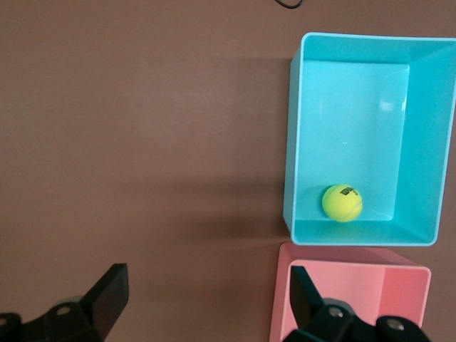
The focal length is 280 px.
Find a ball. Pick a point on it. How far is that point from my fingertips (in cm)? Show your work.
Where the fingertips would meet: pixel (211, 272), depth ≈ 16.4 cm
Ball: pixel (343, 201), depth ≈ 48.2 cm
Ahead = object depth - fingertip depth = 48.2 - 16.4 = 31.8 cm
Right of the fingertips ≈ 20.9 cm
Down from the fingertips ≈ -0.9 cm
Total distance = √(ahead² + right² + down²) = √(31.8² + 20.9² + (-0.9)²) = 38.1 cm
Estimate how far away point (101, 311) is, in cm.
11.9
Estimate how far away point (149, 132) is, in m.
0.503
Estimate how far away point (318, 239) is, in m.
0.452
